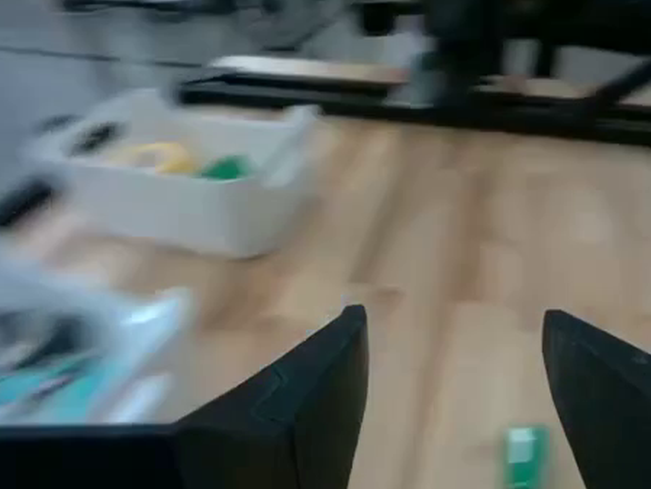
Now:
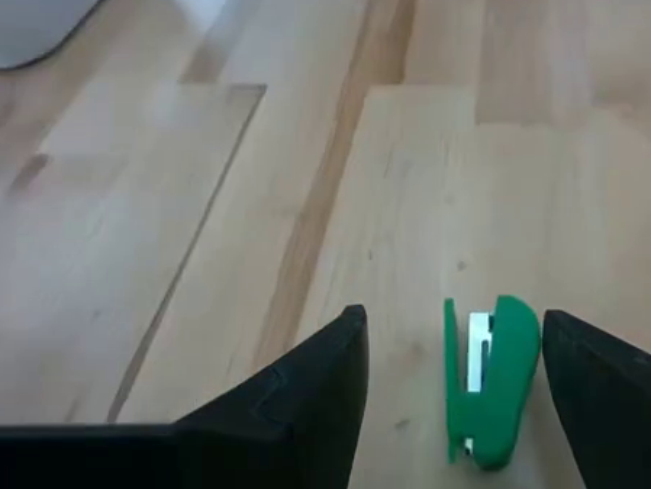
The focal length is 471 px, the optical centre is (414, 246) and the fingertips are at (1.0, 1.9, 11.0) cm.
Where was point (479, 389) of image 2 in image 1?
[523, 461]
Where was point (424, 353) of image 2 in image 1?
[487, 452]
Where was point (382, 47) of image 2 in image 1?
[464, 275]
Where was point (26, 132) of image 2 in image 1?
[255, 302]
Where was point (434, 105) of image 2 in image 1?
[494, 316]
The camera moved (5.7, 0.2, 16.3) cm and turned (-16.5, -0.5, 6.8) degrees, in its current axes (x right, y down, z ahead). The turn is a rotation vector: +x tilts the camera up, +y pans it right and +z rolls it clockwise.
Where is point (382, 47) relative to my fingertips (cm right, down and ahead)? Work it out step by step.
Same point in image 1: (464, 275)
Lens distortion: small
With the camera's turn undone = (464, 275) rotated by (16.5, 0.5, -6.8) degrees = (464, 131)
Shift in y = 131 - 47 = 84 px
Pixels from centre = 131 - 246 = -115 px
Depth = (focal length * move down - pixels from centre * move ahead) / shift = (471 * 0.2 - (-115) * 16.3) / 84 = (94.2 - (-1874.5)) / 84 = 1968.7 / 84 = 23.4 cm
Right of the camera = (x - centre x) * depth / focal length = (382 - 414) * 23.4 / 471 = -1.6 cm
Down from the camera = (y - centre y) * depth / focal length = (47 - 246) * 23.4 / 471 = -9.9 cm
From the fingertips = (right, down, depth) - fingertips = (-1.6, -9.9, 23.4) - (1.0, 1.9, 11.0) = (-2.6, -11.8, 12.4) cm
If I closed now, would that point be between the fingertips? no
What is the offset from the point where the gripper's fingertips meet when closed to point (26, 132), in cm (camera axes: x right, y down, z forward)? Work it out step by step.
Same point in image 1: (255, 302)
Lens distortion: small
With the camera's turn undone = (255, 302) rotated by (16.5, 0.5, -6.8) degrees = (259, 184)
Shift in x = 259 - 26 = 233 px
Pixels from centre = 259 - 414 = -155 px
Depth = (focal length * move right - pixels from centre * move ahead) / shift = (471 * 5.7 - (-155) * 16.3) / 233 = (2684.7 - (-2526.5)) / 233 = 5211.2 / 233 = 22.4 cm
Right of the camera ≈ -18.7 cm
Down from the camera ≈ -5.5 cm
From the fingertips = (right, down, depth) - fingertips = (-18.7, -5.5, 22.4) - (1.0, 1.9, 11.0) = (-19.7, -7.4, 11.4) cm
If I closed now, would that point be between the fingertips? no
